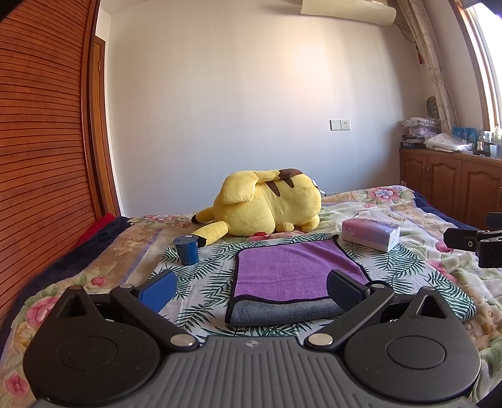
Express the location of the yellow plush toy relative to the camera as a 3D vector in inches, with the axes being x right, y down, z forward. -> 2.2, -1.7, 31.0
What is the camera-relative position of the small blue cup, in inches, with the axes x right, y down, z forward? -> -6.6, 3.2, 22.5
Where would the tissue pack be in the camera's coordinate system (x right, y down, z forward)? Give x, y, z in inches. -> 12.1, 1.7, 22.0
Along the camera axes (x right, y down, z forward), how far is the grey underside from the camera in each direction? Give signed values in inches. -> 2.0, 6.1, 13.7
